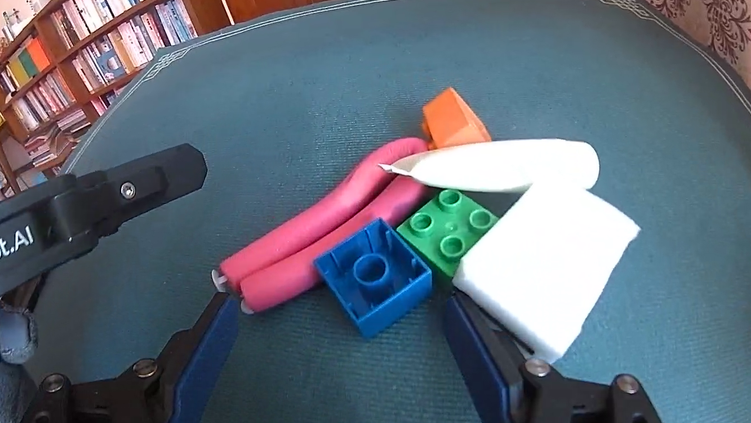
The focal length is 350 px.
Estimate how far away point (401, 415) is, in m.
0.104
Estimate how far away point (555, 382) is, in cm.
6.3
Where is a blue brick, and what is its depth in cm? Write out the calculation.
Position in the image: (374, 284)
Edges: (338, 302), (414, 251)
Size in pixels = sqrt((414 - 338)^2 + (302 - 251)^2) = 92 px
True size: about 3.2 cm
Distance from the camera = focal length * true size / size in pixels = 350 * 3.2 / 92 = 12.2 cm
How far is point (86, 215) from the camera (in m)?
0.064
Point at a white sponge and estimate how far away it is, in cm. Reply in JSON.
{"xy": [545, 267], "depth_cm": 9.6}
